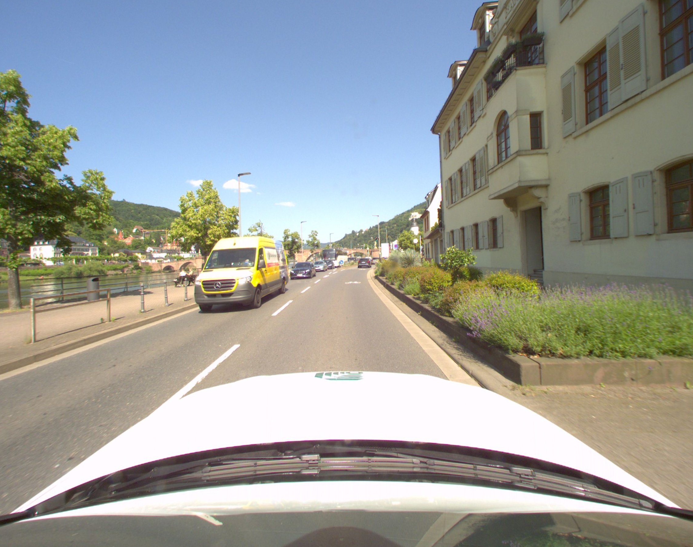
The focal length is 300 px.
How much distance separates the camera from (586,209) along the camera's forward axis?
901cm

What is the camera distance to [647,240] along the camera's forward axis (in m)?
7.14

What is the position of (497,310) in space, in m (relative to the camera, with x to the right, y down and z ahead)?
(2.06, 0.49, 4.17)

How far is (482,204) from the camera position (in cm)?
1603

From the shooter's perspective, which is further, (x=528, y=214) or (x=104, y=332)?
(x=528, y=214)

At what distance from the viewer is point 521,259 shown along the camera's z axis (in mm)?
12583

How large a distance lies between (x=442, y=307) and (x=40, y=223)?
46.3 feet

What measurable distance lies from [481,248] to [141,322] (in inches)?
619

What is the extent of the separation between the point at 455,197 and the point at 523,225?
823 centimetres

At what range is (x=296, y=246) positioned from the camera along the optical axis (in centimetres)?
4597

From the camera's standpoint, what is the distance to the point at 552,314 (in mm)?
3724

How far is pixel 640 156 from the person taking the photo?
712 cm

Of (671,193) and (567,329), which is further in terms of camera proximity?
(671,193)

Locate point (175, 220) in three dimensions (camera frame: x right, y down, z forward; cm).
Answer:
(-1310, -401, 2198)

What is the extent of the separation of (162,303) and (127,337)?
5598 mm

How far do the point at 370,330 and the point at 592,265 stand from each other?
7.20 m

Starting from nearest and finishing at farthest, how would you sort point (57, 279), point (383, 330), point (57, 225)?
1. point (383, 330)
2. point (57, 225)
3. point (57, 279)

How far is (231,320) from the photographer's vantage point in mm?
8073

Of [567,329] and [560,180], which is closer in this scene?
[567,329]

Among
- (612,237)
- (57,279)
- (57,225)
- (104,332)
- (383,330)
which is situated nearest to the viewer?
(383,330)

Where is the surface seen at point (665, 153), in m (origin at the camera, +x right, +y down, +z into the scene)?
(6.87, -2.58, 6.57)

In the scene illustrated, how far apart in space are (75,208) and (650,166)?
18.9 meters

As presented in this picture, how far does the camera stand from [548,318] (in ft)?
12.3
